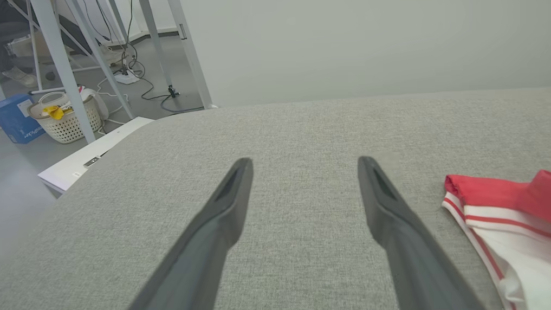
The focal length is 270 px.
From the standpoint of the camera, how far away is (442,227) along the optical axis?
0.614 feet

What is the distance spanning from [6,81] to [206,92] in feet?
7.724

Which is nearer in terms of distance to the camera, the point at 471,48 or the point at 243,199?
the point at 243,199

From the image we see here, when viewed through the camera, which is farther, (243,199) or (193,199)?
(193,199)

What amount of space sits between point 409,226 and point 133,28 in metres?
2.941

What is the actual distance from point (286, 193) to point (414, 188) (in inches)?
4.41

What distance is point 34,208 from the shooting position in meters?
0.929

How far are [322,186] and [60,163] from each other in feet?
2.659

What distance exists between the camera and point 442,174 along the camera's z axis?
0.226 m

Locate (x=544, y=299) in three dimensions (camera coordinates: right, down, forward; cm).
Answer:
(15.3, 8.3, 13.5)

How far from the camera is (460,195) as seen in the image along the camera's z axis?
0.626ft

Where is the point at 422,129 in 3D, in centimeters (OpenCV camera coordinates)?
(16.4, -2.8, 28.4)

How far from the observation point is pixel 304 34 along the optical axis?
529mm

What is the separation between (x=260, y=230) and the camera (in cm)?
21.8

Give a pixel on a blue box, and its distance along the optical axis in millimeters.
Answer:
[15,118], 1223 millimeters

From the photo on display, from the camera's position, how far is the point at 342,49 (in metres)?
0.530

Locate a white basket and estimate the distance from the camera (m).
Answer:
(64, 118), 1.114 m

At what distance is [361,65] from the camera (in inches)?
21.38

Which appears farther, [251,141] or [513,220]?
[251,141]

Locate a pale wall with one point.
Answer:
[382, 26]
